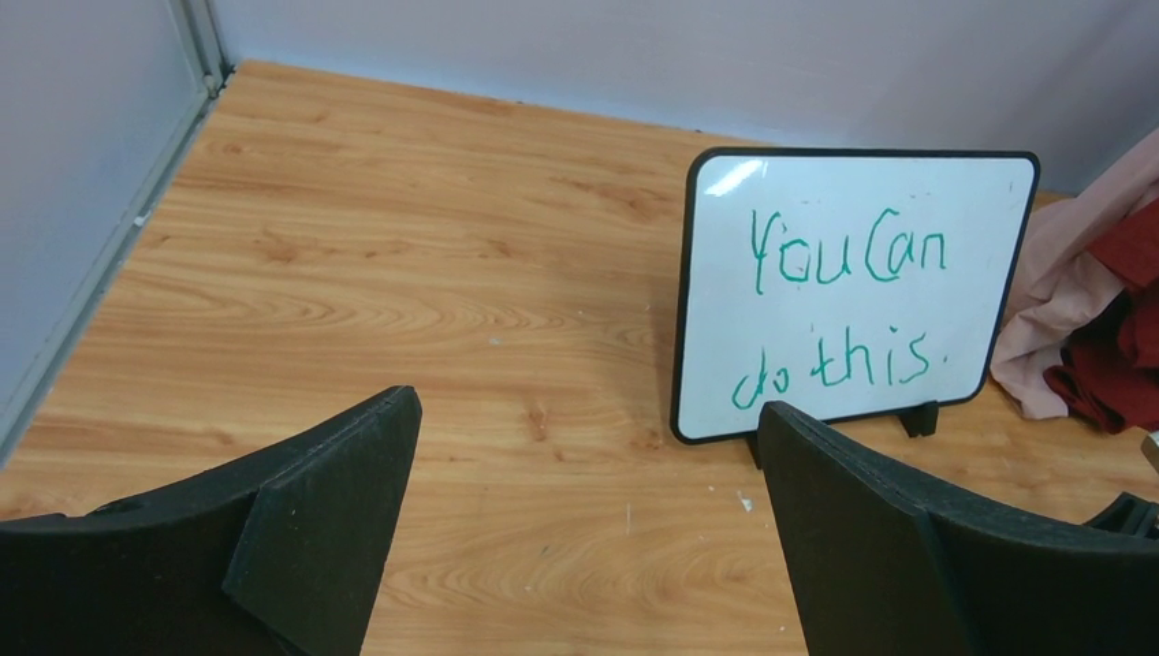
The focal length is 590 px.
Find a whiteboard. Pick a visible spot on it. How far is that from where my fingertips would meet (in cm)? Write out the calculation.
Where the fingertips would meet: pixel (587, 407), depth: about 14.9 cm
Whiteboard: pixel (850, 245), depth: about 41.9 cm
Forward = object depth - fingertip depth = 41.9 - 14.9 = 27.0 cm
Right of the fingertips: about 18.7 cm
Down from the fingertips: about -8.2 cm
Straight-line distance = sqrt(forward^2 + right^2 + down^2) = sqrt(27.0^2 + 18.7^2 + (-8.2)^2) = 33.9 cm
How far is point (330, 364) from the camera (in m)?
0.435
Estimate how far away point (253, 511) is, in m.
0.078
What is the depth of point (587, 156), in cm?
65.4
